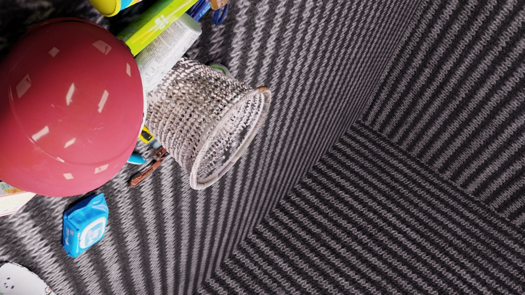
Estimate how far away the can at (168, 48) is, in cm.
79.2
